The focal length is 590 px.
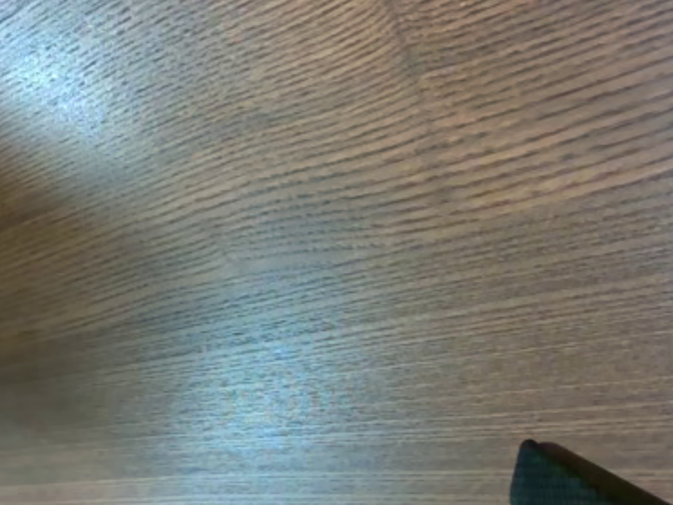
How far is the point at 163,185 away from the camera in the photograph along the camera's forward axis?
0.624ft

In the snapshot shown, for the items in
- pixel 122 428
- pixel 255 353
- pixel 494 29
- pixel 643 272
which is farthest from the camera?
pixel 122 428

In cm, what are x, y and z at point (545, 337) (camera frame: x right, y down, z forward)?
(6.2, 2.6, 19.0)

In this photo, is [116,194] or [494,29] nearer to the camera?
[494,29]

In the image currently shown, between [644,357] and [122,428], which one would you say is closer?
[644,357]

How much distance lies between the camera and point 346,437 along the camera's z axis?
228mm

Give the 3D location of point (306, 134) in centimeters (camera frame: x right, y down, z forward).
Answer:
(-0.9, -3.5, 17.3)

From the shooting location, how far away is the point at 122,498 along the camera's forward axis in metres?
0.281

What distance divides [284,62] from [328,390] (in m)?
0.118

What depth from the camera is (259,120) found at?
0.173m

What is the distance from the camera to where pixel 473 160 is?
0.551 feet

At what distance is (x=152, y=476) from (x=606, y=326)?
0.202 meters

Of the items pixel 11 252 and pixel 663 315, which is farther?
pixel 11 252

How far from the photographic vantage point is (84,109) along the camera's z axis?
18.2 cm

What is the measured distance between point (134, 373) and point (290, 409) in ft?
0.220

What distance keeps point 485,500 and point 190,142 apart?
16.9cm

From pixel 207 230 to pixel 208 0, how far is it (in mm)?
73

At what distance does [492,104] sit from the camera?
16.0cm

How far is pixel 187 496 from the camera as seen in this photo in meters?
0.268

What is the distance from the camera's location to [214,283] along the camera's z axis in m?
0.205

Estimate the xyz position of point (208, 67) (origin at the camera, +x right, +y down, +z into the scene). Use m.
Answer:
(-0.038, -0.054, 0.168)

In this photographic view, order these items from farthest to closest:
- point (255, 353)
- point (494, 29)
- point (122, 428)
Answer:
point (122, 428) > point (255, 353) > point (494, 29)

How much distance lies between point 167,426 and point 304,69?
165 millimetres
